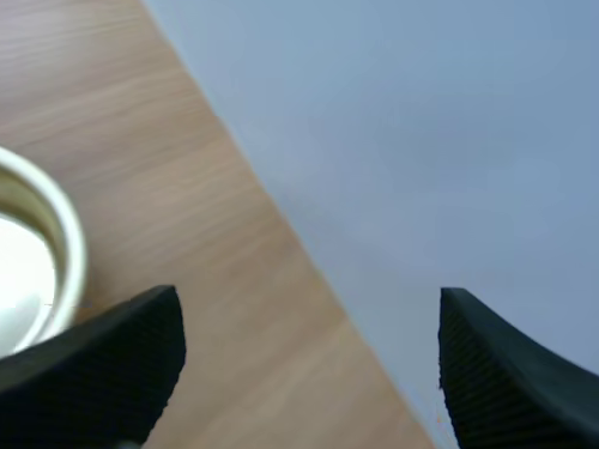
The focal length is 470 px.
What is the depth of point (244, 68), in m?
0.334
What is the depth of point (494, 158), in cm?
19.7
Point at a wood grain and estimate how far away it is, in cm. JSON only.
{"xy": [85, 90], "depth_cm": 37.8}
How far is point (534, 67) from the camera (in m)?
0.164
